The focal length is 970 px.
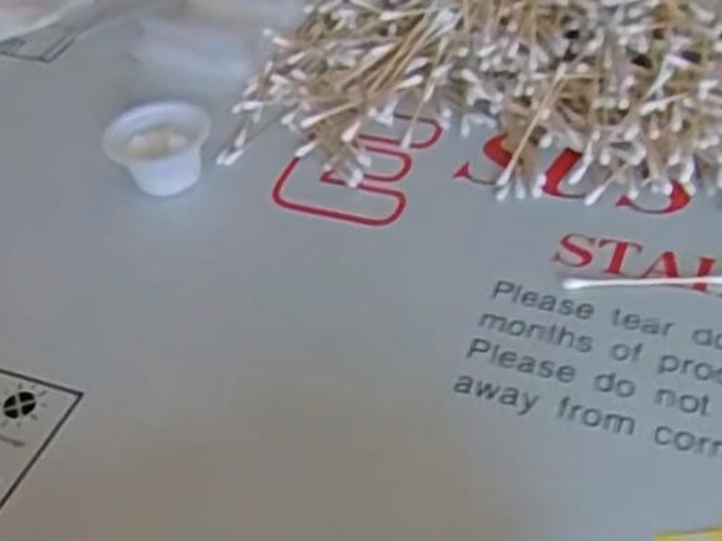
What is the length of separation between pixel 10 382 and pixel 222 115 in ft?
0.663

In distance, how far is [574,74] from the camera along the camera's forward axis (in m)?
0.486

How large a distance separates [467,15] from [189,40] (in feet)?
0.518

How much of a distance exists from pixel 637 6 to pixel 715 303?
0.497 feet

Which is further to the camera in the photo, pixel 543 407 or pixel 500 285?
pixel 500 285

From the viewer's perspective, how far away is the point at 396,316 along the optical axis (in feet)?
1.506

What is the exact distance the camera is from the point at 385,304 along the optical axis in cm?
47.0

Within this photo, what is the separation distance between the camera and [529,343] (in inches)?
16.24

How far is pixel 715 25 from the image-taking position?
1.573ft

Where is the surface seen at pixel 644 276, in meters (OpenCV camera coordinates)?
(0.127, 0.003, 0.439)

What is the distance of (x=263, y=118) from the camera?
539 millimetres

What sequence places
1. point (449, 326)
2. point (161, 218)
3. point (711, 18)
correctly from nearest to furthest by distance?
point (449, 326), point (711, 18), point (161, 218)

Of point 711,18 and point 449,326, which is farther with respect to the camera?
point 711,18

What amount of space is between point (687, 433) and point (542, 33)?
0.761ft

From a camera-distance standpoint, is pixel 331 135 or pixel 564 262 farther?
pixel 331 135

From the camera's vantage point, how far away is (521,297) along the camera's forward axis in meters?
0.430

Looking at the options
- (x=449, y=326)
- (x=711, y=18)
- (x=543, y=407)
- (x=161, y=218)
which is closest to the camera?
(x=543, y=407)

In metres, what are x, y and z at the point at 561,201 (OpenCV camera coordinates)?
(0.097, -0.033, 0.474)

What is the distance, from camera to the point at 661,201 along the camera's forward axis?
46.5cm

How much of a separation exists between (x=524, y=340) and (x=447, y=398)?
4.3 cm

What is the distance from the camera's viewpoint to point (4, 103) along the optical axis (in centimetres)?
59.7

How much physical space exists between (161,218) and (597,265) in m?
0.256

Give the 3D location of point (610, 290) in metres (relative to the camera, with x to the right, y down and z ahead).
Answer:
(0.109, 0.009, 0.430)
